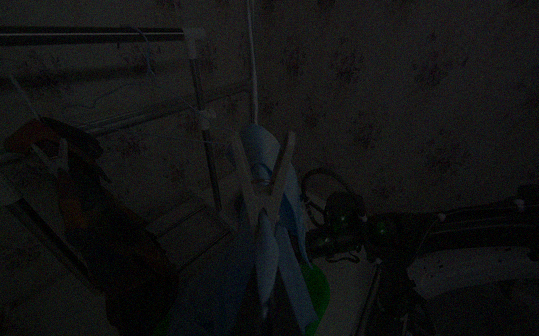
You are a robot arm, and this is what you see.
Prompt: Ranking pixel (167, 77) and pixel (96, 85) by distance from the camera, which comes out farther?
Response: pixel (167, 77)

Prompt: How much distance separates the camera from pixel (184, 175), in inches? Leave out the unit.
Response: 31.8

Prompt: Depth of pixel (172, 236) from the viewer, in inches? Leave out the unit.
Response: 26.5

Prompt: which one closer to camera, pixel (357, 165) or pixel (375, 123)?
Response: pixel (375, 123)

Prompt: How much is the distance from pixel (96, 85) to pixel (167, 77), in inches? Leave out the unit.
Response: 7.6

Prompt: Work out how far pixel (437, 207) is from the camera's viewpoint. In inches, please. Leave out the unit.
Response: 25.1

